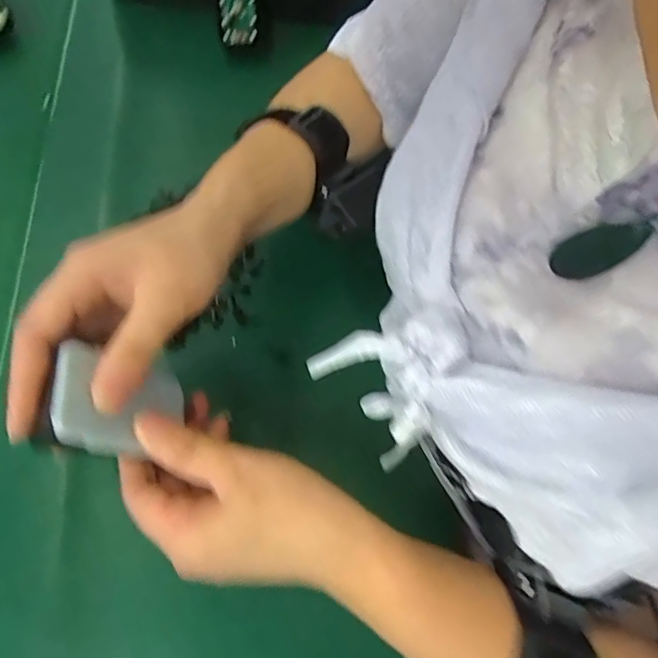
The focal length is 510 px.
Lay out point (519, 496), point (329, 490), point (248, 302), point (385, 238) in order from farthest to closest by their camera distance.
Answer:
point (248, 302)
point (385, 238)
point (329, 490)
point (519, 496)

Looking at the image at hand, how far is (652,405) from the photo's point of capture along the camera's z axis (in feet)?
0.545

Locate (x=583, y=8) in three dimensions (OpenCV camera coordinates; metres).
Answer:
(0.089, -0.113, 0.182)

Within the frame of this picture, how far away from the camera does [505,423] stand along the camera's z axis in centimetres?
19.5

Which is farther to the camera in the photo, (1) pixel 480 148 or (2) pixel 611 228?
(1) pixel 480 148

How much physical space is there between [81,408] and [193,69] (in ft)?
1.356

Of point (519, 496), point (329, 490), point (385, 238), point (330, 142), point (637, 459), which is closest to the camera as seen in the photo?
point (637, 459)

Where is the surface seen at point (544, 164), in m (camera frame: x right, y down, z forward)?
(0.081, -0.062, 0.197)

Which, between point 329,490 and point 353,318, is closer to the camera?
point 329,490

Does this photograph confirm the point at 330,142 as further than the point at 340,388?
No

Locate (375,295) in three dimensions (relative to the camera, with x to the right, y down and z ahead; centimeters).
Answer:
(3.4, -2.5, 38.3)

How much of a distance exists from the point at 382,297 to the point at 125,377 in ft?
0.689

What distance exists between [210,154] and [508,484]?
1.543 feet

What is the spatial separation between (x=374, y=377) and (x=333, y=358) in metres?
0.167

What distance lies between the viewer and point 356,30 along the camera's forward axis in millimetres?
340

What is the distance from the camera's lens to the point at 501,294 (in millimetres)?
206

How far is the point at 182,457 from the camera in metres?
0.229

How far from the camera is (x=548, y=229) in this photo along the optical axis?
194 mm

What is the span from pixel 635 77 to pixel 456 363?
115 millimetres

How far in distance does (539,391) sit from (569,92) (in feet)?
0.348

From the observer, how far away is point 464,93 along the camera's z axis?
8.36 inches

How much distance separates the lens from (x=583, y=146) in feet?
0.598

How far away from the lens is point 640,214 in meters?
0.169
